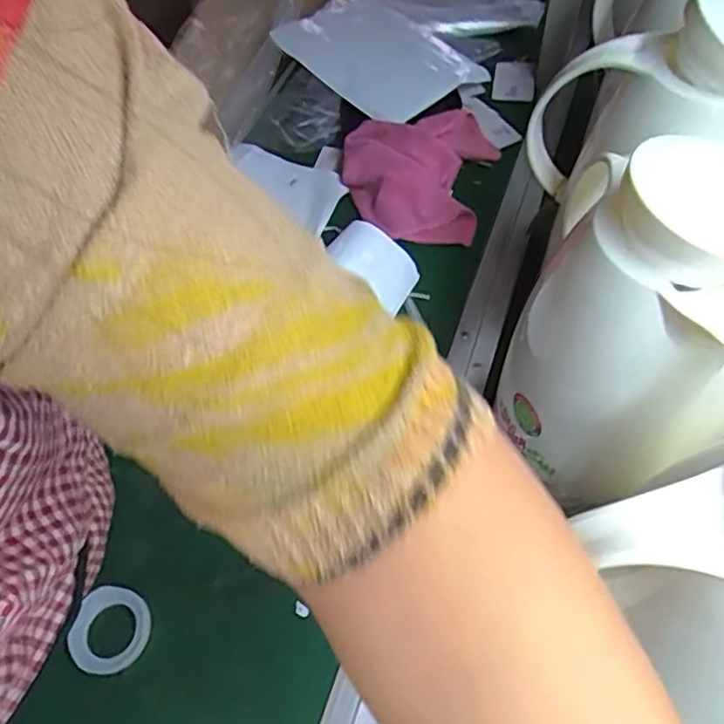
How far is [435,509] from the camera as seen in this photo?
0.195m

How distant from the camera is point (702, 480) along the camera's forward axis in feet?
0.868

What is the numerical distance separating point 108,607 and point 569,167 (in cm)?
50.4

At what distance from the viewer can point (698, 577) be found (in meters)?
0.252

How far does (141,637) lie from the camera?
0.462 meters

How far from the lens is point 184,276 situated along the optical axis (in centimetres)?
17.4

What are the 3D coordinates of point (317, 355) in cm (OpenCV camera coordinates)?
(-1.3, -0.2, 19.3)

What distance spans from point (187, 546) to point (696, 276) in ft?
1.312

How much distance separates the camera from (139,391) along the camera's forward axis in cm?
17.9

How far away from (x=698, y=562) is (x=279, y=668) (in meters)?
0.306

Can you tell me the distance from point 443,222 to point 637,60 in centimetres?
26.7

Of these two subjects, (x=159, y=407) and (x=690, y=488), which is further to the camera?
(x=690, y=488)

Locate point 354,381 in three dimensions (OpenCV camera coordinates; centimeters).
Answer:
(-0.2, 0.6, 19.7)

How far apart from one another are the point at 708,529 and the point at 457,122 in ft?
1.912

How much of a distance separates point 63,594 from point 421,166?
1.678 feet

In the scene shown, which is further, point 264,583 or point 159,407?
point 264,583

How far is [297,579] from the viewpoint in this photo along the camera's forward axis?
0.708 feet

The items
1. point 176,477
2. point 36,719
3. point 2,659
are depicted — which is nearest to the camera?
point 176,477

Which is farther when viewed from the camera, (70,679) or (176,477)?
(70,679)

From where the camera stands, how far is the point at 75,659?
45.2cm

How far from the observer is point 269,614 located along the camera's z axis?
0.469m

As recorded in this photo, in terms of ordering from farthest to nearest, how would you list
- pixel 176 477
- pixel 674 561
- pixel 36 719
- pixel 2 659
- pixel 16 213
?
1. pixel 36 719
2. pixel 2 659
3. pixel 674 561
4. pixel 176 477
5. pixel 16 213

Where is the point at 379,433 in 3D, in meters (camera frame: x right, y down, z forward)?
(0.005, 0.022, 0.195)
